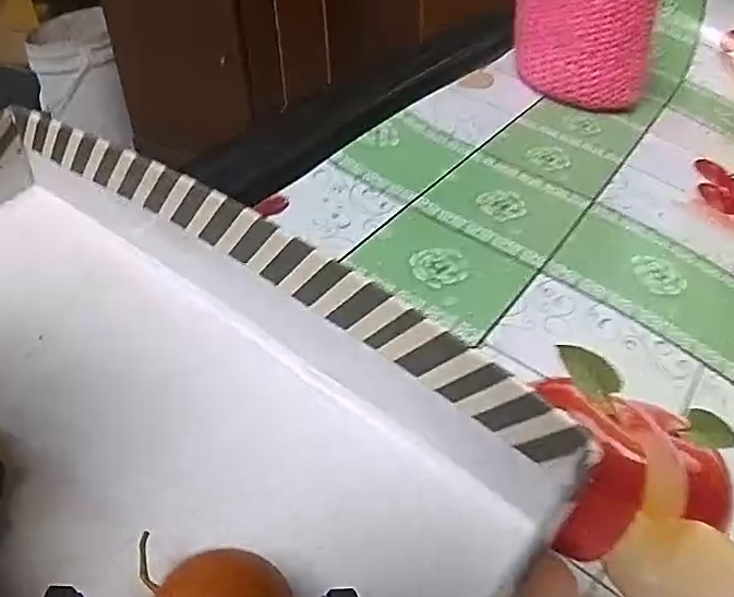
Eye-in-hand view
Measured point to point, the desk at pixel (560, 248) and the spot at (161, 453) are 0.165 metres apart.
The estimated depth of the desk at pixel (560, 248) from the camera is 0.250 metres.
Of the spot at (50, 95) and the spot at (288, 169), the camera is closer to the spot at (288, 169).
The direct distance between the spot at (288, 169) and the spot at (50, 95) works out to 1.648 metres.
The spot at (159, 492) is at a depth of 0.154 metres.
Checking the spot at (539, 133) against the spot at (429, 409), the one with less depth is the spot at (429, 409).
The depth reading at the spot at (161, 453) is 0.162 metres.
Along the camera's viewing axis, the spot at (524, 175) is 0.287 metres out.
